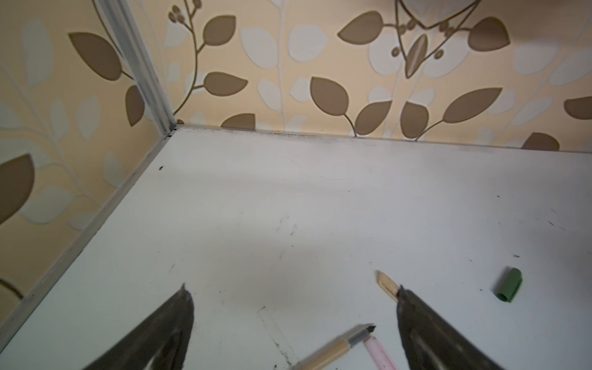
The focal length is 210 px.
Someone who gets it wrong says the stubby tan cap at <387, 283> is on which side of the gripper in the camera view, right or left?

left

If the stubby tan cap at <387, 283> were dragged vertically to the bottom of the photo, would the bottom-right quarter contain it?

yes

